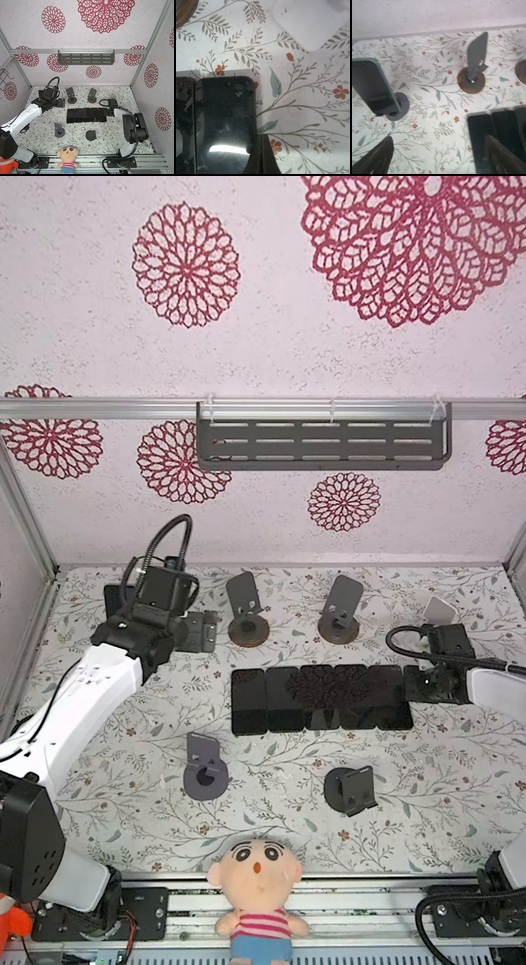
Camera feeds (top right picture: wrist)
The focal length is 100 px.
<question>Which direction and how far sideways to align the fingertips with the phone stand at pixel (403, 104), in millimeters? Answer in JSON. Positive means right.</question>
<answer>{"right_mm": -117}</answer>
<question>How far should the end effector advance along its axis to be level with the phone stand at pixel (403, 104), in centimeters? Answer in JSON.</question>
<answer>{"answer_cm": 20.0}</answer>
